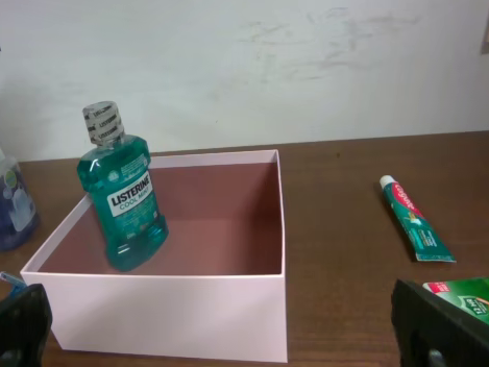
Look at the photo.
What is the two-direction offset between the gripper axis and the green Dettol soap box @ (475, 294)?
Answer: 7.9 inches to the right, then 4.5 inches down.
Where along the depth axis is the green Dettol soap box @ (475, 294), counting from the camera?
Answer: 10.0 inches.
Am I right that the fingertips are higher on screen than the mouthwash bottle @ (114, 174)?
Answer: No.
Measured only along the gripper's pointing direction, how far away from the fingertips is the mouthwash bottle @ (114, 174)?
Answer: 8.6 inches.
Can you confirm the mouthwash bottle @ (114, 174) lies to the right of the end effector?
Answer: No.
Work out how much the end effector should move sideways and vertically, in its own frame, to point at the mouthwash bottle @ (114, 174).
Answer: 3.7 inches to the left, then 2.3 inches down.
